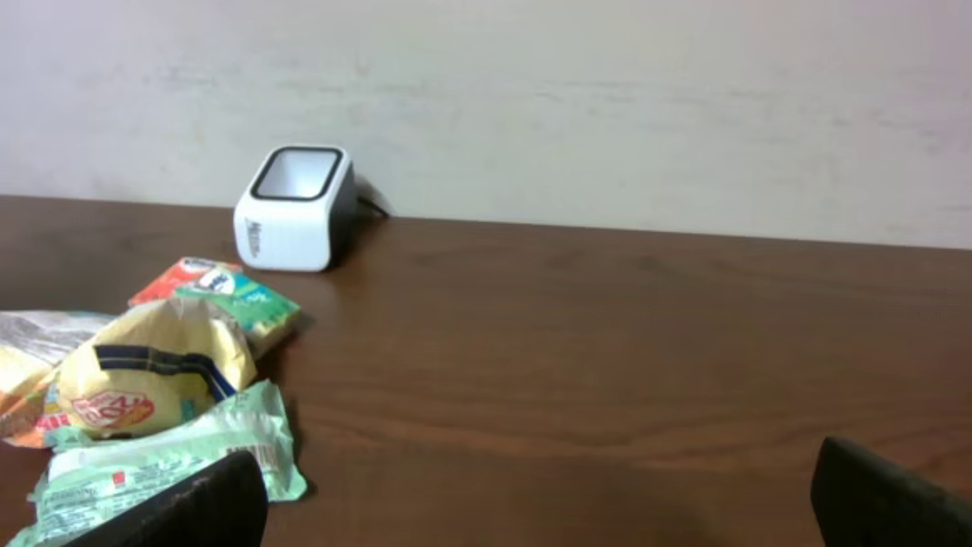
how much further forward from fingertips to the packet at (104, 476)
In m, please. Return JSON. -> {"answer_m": 0.130}
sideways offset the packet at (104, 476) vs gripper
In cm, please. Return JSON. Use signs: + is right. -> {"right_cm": -20.9}
